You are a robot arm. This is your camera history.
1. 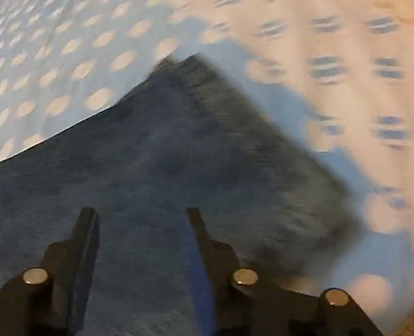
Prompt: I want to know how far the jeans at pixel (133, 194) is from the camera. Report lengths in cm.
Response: The depth is 22.1 centimeters.

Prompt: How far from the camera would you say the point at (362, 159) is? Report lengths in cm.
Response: It's about 18.8 centimeters away.

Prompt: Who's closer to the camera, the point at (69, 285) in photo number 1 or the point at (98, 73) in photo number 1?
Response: The point at (69, 285) in photo number 1 is the nearer one.

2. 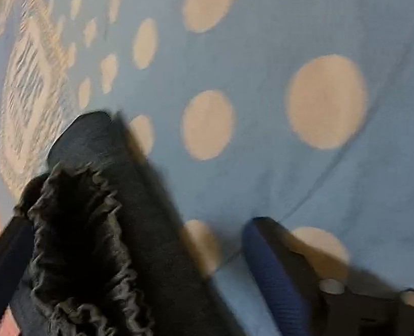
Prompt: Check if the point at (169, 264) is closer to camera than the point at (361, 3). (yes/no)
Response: No

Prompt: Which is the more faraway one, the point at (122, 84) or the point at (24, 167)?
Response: I'd go with the point at (24, 167).

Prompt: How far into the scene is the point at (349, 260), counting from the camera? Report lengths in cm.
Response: About 8.3 centimeters.

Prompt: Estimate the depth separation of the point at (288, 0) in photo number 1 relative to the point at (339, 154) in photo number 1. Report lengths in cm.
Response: Around 8.4 centimeters, I think.

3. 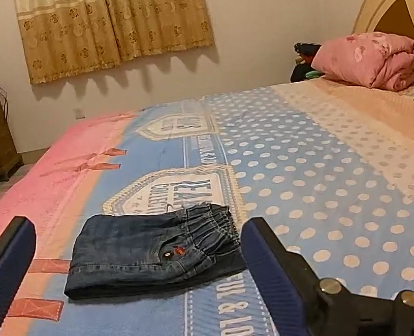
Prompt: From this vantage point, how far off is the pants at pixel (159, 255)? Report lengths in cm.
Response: The camera is 55.2 centimeters from the pants at pixel (159, 255).

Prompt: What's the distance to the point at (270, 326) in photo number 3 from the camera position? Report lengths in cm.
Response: The depth is 40.9 centimeters.

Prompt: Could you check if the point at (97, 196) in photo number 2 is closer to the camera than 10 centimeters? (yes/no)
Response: No

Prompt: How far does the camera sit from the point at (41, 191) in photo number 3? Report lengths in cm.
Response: 81.1 centimeters or so.

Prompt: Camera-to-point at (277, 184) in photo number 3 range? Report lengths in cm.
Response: The point at (277, 184) in photo number 3 sits about 77.8 centimeters away.

